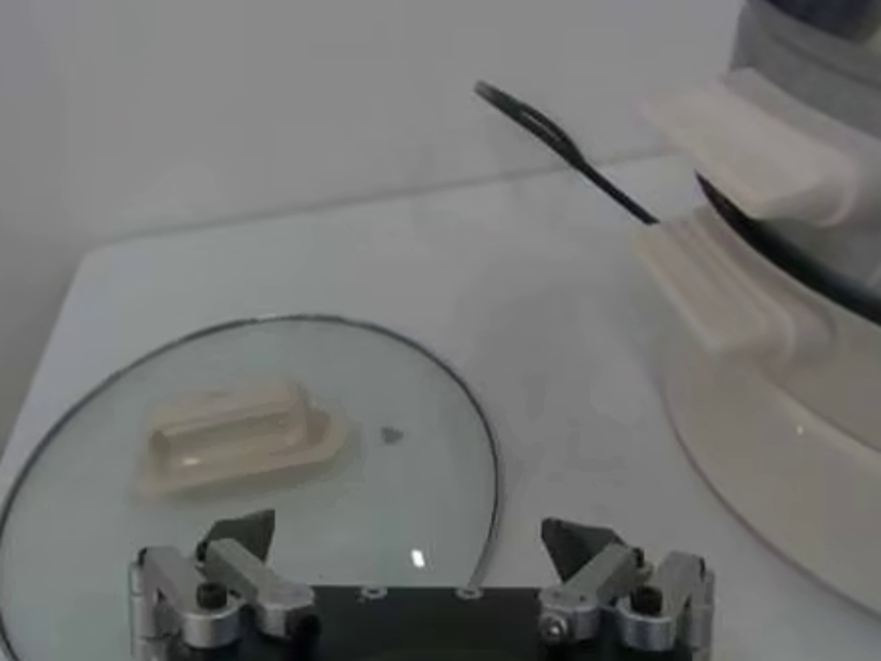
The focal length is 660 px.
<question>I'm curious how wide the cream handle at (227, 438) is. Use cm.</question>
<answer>About 4.5 cm.</answer>
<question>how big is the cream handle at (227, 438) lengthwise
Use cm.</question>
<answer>About 10.1 cm.</answer>
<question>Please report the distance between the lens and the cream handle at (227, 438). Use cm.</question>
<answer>About 33.7 cm.</answer>
